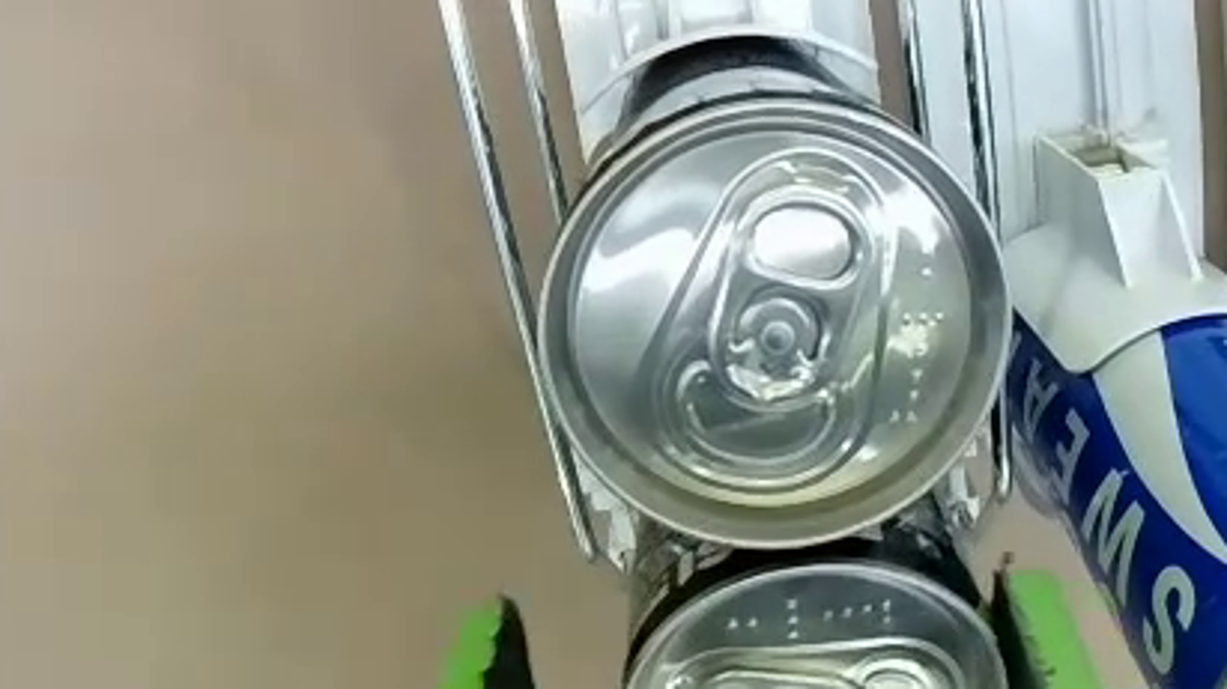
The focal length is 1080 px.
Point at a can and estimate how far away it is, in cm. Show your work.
Position in the image: (777, 317)
Endpoints: (681, 533), (871, 108)
Span in the image = sqrt((871 - 681)^2 + (533 - 108)^2) = 466 px
Physical span ≈ 5.2 cm
Distance from the camera = focal length * physical span / span in the image = 1080 * 5.2 / 466 = 12.1 cm
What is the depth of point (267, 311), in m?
0.25
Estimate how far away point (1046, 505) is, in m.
0.19
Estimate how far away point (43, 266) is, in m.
0.24
